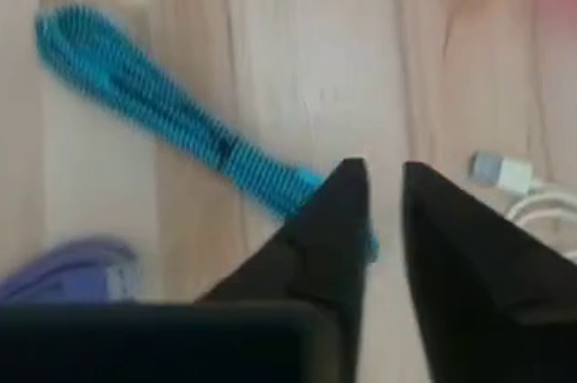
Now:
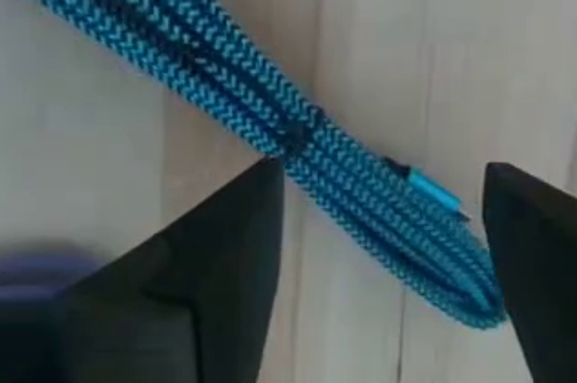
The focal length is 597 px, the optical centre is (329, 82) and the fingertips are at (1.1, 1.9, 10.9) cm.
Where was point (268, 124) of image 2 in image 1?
[208, 142]
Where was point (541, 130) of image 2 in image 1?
[383, 140]
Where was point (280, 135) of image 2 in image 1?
[215, 148]
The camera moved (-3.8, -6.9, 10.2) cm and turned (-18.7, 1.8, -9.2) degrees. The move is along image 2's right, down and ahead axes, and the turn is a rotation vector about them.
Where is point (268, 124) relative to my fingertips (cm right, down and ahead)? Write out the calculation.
In image 1: (208, 142)
Lens distortion: small
With the camera's turn undone = (208, 142) rotated by (18.7, -1.8, 9.2) degrees = (193, -78)
Disparity in y = -78 - 124 = -202 px
Pixels from centre = -78 - 82 = -160 px
Depth = (focal length · move down - pixels from centre · move ahead) / disparity = (597 · (-6.9) - (-160) · 10.2) / (-202) = (-4119.3 - (-1632)) / (-202) = -2487.3 / (-202) = 12.3 cm
Right of the camera = (x - centre x) · depth / focal length = (268 - 329) · 12.3 / 597 = -1.3 cm
Down from the camera = (y - centre y) · depth / focal length = (124 - 82) · 12.3 / 597 = 0.9 cm
Offset = (right, down, depth) - fingertips = (-1.3, 0.9, 12.3) - (1.1, 1.9, 10.9) = (-2.4, -1.0, 1.4) cm
Would the fingertips close on that exact spot? no
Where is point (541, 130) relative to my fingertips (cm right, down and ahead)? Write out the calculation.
In image 1: (383, 140)
Lens distortion: small
With the camera's turn undone = (383, 140) rotated by (18.7, -1.8, 9.2) degrees = (371, -50)
Disparity in y = -50 - 130 = -180 px
Pixels from centre = -50 - 82 = -132 px
Depth = (focal length · move down - pixels from centre · move ahead) / disparity = (597 · (-6.9) - (-132) · 10.2) / (-180) = (-4119.3 - (-1346.4)) / (-180) = -2772.9 / (-180) = 15.4 cm
Right of the camera = (x - centre x) · depth / focal length = (541 - 329) · 15.4 / 597 = 5.5 cm
Down from the camera = (y - centre y) · depth / focal length = (130 - 82) · 15.4 / 597 = 1.2 cm
Offset = (right, down, depth) - fingertips = (5.5, 1.2, 15.4) - (1.1, 1.9, 10.9) = (4.4, -0.7, 4.5) cm
Would the fingertips close on that exact spot? no
